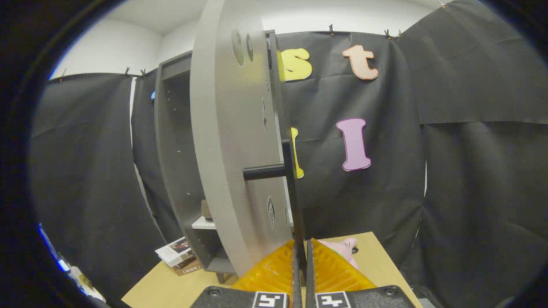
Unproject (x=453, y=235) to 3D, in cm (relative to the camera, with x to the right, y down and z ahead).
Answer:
(93.6, 46.9, 54.9)

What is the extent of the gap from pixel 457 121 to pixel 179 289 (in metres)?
1.506

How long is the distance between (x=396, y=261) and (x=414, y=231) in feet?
0.956

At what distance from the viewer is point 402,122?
0.854 meters

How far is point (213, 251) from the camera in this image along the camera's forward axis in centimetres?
60.9

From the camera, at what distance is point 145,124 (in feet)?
3.486

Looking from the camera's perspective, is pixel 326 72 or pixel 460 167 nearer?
pixel 460 167

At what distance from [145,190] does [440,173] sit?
1.814 meters

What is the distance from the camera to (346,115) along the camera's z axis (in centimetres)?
90.7

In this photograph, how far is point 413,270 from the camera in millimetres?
790

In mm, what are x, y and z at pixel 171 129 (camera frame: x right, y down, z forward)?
(-324, -96, 528)

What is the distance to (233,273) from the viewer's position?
502mm

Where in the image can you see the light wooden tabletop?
(169, 299)

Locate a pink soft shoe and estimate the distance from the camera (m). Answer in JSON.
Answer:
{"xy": [345, 247], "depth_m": 0.607}

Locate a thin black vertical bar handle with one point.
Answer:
(290, 189)

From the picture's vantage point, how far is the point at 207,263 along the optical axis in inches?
21.42

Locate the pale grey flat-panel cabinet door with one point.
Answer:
(229, 132)

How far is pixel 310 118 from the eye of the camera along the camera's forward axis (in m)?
0.943

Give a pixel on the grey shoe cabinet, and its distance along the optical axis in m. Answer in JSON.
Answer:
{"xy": [175, 148], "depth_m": 0.541}

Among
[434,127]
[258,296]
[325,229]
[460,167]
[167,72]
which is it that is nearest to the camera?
[258,296]

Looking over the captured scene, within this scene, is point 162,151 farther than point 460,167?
No

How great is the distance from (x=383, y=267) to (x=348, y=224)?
1.507 ft
